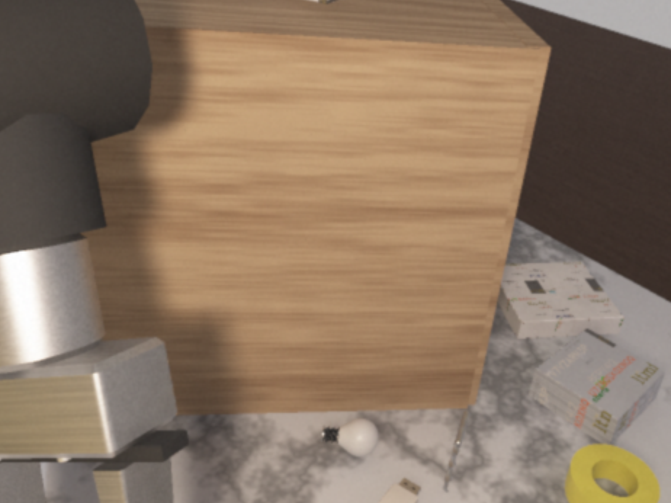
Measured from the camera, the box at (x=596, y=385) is 57.3 centimeters away.
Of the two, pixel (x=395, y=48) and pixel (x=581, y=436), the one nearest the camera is pixel (x=395, y=48).
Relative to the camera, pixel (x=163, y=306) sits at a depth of 51.0 centimeters.
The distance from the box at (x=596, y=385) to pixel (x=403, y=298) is 17.9 centimeters.
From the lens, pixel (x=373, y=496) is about 51.3 centimeters away.
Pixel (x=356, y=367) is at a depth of 55.4 centimeters.
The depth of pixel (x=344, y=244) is 49.4 centimeters.
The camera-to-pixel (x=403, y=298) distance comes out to 52.3 centimeters.
